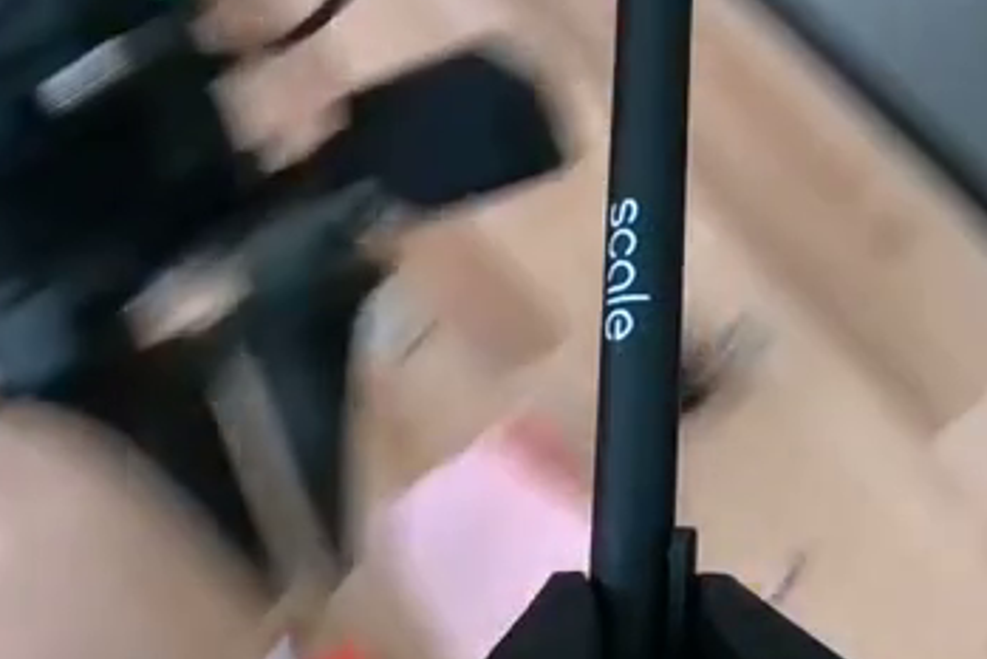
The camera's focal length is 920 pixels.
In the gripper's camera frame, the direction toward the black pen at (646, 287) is up.
